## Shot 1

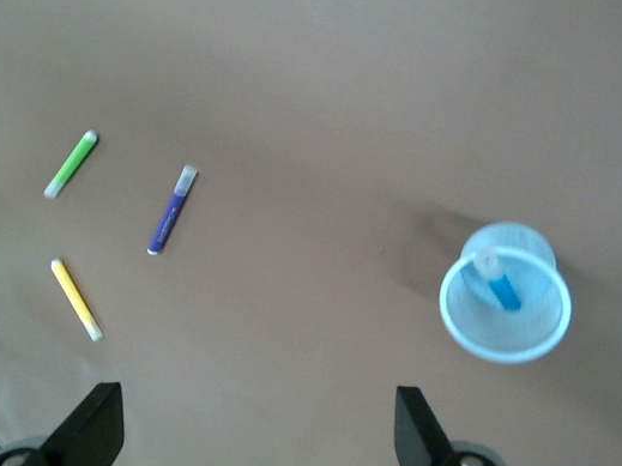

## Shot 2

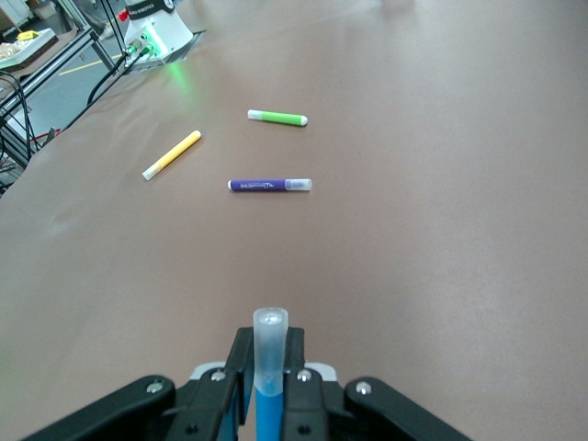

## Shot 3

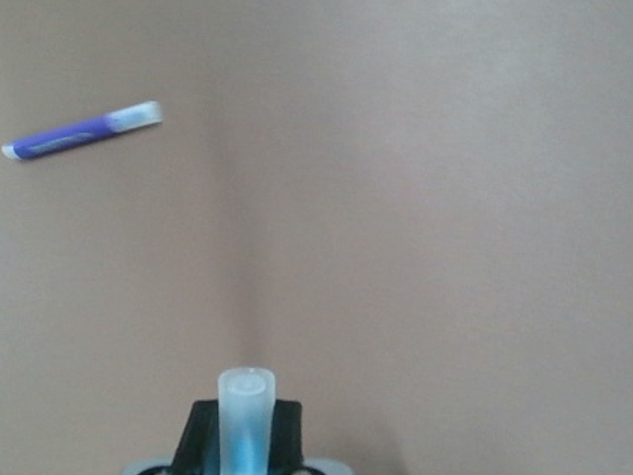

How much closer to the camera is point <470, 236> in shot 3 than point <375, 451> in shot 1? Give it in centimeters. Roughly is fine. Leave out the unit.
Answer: 19
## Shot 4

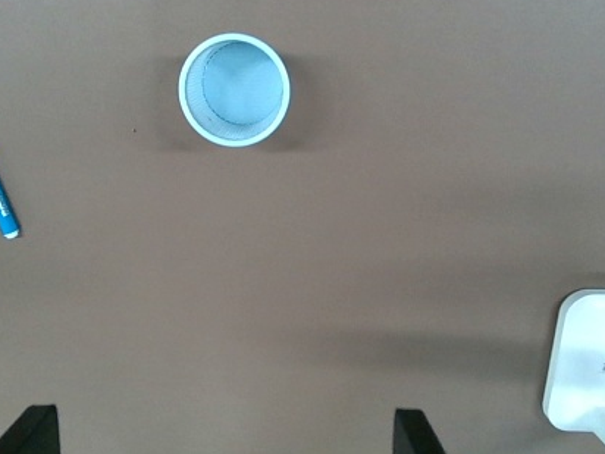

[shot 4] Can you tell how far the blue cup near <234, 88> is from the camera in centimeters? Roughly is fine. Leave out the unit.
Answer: 54
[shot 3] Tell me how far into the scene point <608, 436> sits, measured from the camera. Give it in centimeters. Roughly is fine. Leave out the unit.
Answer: 33
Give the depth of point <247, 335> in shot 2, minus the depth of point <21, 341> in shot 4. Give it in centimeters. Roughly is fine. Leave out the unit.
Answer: -47
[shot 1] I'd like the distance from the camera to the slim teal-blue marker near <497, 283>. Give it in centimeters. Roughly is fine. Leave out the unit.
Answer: 36
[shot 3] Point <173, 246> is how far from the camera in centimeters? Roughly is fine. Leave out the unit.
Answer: 41
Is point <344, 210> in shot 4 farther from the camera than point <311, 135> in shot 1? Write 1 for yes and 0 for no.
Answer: 1
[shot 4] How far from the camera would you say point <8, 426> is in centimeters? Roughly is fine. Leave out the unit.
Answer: 66
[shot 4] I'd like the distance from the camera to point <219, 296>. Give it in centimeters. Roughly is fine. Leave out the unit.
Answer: 61
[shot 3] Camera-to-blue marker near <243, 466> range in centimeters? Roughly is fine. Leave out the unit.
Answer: 15
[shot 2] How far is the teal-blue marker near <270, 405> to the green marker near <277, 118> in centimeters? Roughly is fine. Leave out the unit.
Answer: 54
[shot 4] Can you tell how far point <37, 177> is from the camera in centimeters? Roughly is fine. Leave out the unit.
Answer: 57
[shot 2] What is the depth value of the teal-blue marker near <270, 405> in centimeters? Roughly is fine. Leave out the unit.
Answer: 15
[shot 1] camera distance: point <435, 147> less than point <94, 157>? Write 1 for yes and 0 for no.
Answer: 1
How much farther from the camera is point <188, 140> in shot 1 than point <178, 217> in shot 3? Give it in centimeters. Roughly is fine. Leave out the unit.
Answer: 13
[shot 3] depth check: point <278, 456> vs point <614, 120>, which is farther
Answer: point <614, 120>
